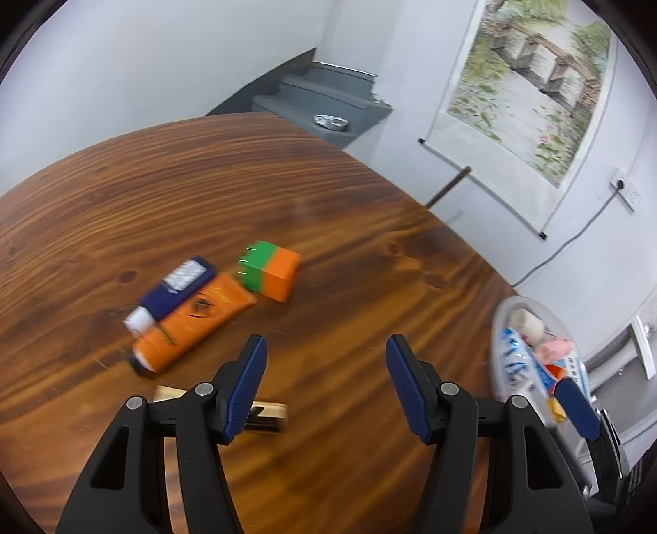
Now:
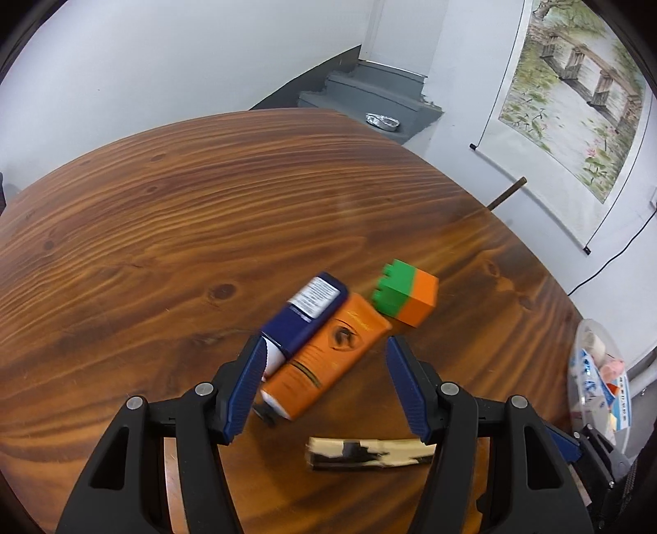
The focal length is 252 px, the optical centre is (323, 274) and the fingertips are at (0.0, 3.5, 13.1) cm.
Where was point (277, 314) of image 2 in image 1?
[154, 289]
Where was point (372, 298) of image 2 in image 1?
[239, 276]
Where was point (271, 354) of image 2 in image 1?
[143, 320]
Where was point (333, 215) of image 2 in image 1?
[231, 208]
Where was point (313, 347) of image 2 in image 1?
[175, 314]
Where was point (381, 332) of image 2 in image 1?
[244, 305]
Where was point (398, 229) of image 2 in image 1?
[290, 216]
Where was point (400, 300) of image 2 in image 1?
[258, 276]
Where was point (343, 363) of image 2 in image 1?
[197, 327]
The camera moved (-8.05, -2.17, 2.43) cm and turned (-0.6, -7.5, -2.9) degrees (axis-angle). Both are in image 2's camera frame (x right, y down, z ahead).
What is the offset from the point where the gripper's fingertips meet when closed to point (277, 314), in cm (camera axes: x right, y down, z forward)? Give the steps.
In image 1: (154, 289)
Lens distortion: too large to triangulate
Depth by eye ≈ 15.4 cm
Right of the camera = (x - centre x) × depth / focal length = (277 - 323) × 15.4 / 252 = -2.8 cm
Down from the camera = (y - centre y) × depth / focal length = (314 - 274) × 15.4 / 252 = 2.4 cm
From the fingertips = (right, down, depth) - fingertips = (-2.8, 2.4, 15.4) - (0.0, 3.5, 13.1) = (-2.8, -1.1, 2.3) cm
Between the fingers? no
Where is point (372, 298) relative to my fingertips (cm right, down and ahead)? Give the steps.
In image 1: (239, 276)
Lens distortion: small
With the camera's turn undone = (239, 276) rotated by (0.6, 7.5, 2.9) degrees = (274, 270)
Shift in x = 274 - 372 = -98 px
Pixels from centre = 274 - 323 = -49 px
Depth = (focal length × move right - pixels from centre × move ahead) / shift = (252 × (-8.05) - (-49) × 2.43) / (-98) = (-2028.6 - (-119.07)) / (-98) = -1909.53 / (-98) = 19.5 cm
Right of the camera = (x - centre x) × depth / focal length = (372 - 323) × 19.5 / 252 = 3.8 cm
Down from the camera = (y - centre y) × depth / focal length = (298 - 274) × 19.5 / 252 = 1.9 cm
From the fingertips = (right, down, depth) - fingertips = (3.8, 1.9, 19.5) - (0.0, 3.5, 13.1) = (3.8, -1.6, 6.4) cm
Between the fingers? no
